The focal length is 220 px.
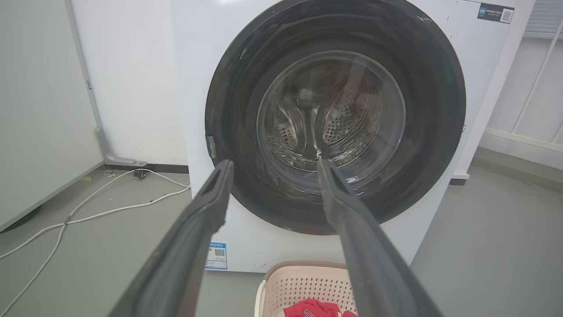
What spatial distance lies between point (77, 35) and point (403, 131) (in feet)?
4.234

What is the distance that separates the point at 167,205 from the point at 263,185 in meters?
0.664

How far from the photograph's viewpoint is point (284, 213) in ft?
1.649

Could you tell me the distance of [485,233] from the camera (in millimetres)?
851

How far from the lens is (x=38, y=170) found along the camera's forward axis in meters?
0.795

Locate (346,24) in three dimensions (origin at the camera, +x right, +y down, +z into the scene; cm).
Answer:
(10.9, -20.7, 34.6)

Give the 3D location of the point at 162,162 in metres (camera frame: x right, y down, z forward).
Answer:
(-0.621, 0.051, 1.160)

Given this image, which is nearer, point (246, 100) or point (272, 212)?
point (246, 100)

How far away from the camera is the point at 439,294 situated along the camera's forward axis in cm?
62.4

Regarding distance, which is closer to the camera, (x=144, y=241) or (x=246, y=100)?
(x=246, y=100)

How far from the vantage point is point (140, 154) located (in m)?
1.140

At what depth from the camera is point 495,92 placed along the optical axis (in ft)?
3.249

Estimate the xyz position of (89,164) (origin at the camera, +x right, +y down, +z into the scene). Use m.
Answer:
(-0.920, 0.057, 1.034)

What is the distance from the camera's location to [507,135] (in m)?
1.436

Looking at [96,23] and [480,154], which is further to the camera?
[480,154]

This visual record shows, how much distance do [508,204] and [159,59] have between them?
180.5cm

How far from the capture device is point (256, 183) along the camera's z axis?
0.479 m

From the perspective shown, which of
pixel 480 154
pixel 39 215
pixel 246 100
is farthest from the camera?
pixel 480 154

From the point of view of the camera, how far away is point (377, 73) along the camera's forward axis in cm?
40.8

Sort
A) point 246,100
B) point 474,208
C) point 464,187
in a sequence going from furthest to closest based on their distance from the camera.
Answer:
1. point 464,187
2. point 474,208
3. point 246,100

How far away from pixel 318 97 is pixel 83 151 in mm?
1143

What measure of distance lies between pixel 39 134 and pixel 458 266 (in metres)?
1.592

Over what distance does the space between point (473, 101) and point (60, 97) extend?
136.2 cm
